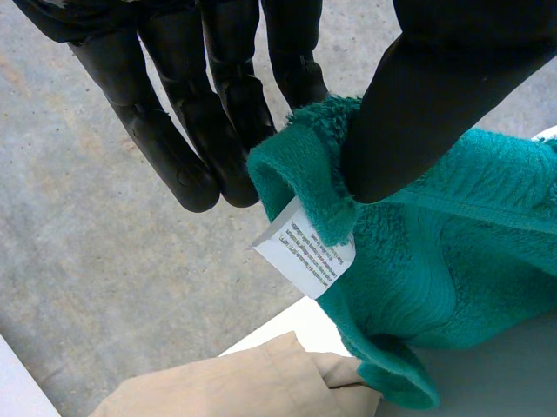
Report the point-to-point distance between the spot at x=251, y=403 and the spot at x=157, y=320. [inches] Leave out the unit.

15.7

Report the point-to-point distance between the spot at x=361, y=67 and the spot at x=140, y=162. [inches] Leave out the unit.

19.1

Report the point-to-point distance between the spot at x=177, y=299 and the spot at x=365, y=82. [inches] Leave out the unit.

22.6

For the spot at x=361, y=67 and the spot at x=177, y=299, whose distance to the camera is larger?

spot at x=361, y=67

